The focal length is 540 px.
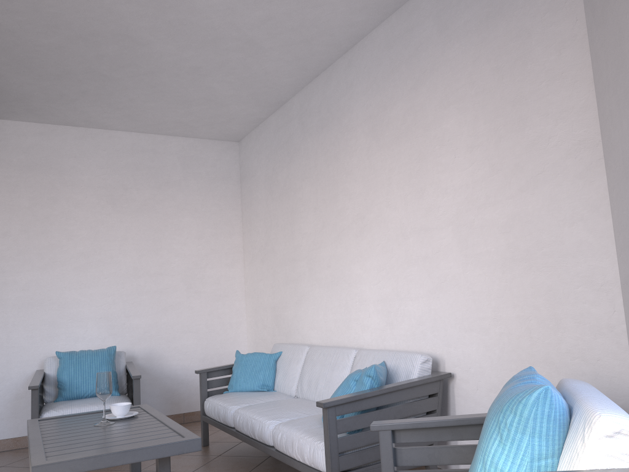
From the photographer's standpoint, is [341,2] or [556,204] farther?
[341,2]

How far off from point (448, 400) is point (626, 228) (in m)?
1.46

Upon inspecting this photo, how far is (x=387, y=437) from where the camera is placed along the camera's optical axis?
80.1 inches

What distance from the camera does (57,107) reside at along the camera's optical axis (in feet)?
15.6

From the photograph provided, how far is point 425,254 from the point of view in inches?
127

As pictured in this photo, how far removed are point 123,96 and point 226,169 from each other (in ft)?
5.02

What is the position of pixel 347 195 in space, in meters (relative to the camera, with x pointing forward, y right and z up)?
(4.00, 0.24, 0.30)

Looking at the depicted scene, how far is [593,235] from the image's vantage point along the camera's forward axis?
2283mm

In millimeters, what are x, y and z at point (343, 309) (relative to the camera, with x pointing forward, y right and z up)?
(4044, 212, -545)

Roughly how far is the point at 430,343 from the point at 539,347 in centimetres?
76

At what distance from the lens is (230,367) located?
453 centimetres

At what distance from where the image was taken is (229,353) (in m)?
5.63

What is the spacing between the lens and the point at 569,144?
239 cm

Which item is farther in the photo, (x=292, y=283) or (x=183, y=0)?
(x=292, y=283)

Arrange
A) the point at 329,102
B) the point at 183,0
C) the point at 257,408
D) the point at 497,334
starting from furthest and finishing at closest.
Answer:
the point at 329,102
the point at 257,408
the point at 183,0
the point at 497,334

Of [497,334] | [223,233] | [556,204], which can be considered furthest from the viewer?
[223,233]

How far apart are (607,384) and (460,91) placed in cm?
164

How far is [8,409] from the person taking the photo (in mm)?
4650

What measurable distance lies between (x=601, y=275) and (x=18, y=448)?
15.5 feet

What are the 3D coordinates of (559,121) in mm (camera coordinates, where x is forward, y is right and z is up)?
(2429, 1094, 511)

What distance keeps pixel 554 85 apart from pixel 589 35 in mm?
248

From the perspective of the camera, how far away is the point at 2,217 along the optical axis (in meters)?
4.83

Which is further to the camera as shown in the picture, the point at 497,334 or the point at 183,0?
the point at 183,0
